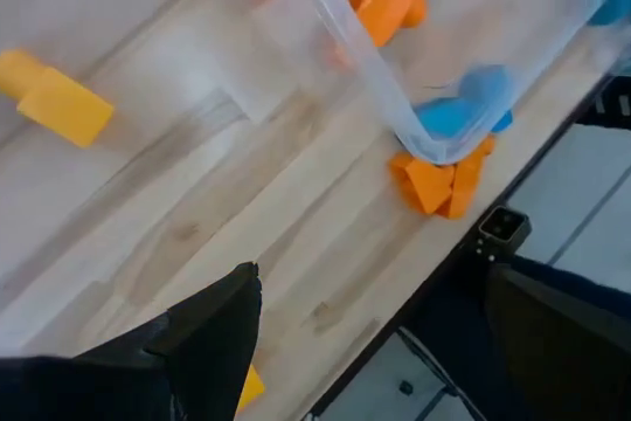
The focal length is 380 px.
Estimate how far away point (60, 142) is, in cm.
24.2
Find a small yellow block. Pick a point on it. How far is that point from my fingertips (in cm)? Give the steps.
Where the fingertips would meet: at (376, 280), depth ≈ 11.0 cm
Small yellow block: at (59, 104), depth ≈ 21.3 cm
Forward = object depth − fingertip depth = 21.3 − 11.0 = 10.3 cm
Right of the fingertips ≈ -17.0 cm
Down from the fingertips ≈ -8.1 cm
Total distance = √(forward² + right² + down²) = √(10.3² + (-17.0)² + (-8.1)²) = 21.5 cm
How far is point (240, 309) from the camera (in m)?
0.086
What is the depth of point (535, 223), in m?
2.098
